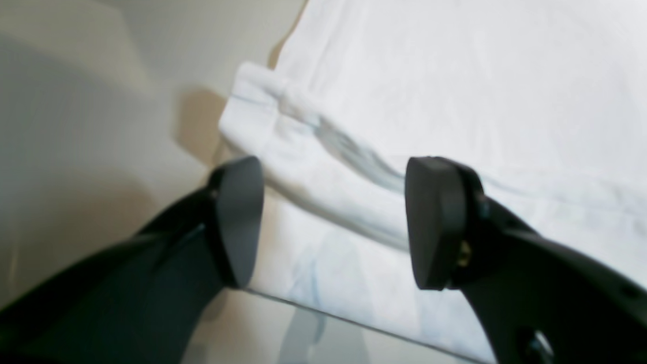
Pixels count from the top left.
Query: Depth of pixel (151, 145) from the viewer? Tell me briefly.
Result: Maybe 20.7 centimeters.
Query: Pick the farther one: pixel (421, 134) or pixel (421, 184). Tell me briefly.
Result: pixel (421, 134)
Query: camera to pixel (595, 238) distance pls
Tell me briefly.
Result: 15.4 centimeters, roughly.
